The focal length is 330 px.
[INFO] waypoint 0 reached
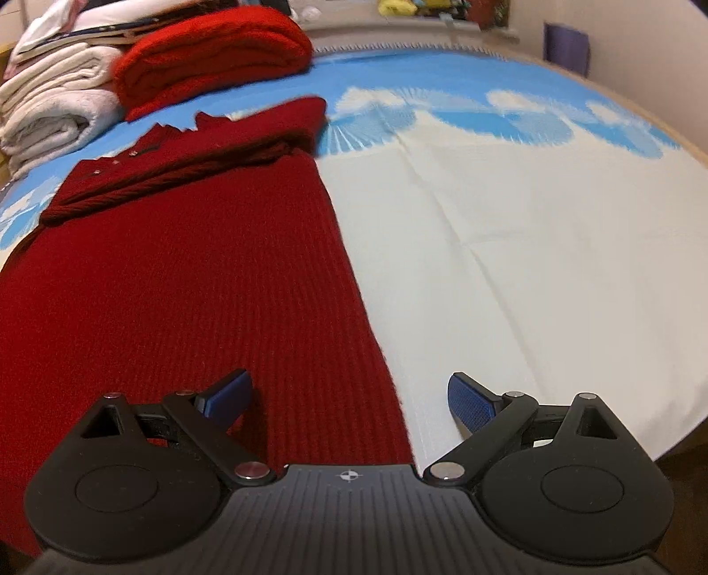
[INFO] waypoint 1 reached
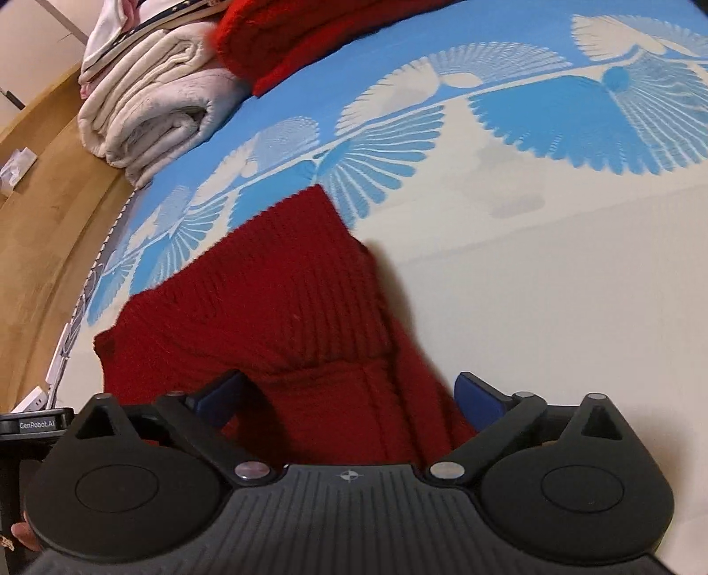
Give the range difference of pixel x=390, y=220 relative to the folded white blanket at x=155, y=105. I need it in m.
About -0.40 m.
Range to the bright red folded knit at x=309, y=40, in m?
About 0.56 m.
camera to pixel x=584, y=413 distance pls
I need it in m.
About 0.07 m.
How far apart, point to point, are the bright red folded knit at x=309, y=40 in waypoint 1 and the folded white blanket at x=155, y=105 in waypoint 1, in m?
About 0.43 m.
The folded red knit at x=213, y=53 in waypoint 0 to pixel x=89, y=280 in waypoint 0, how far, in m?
About 0.77 m.
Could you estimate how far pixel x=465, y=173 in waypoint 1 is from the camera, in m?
About 0.22 m.
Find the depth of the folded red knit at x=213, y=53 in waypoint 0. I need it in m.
About 0.64 m.
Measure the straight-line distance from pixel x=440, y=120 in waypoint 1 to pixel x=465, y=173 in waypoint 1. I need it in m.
About 0.09 m.
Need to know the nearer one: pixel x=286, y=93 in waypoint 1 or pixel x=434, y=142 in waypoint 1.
Pixel x=434, y=142 in waypoint 1.
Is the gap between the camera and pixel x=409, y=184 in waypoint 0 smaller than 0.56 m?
Yes.
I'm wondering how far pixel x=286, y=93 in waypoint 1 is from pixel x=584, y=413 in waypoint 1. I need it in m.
About 0.69 m.
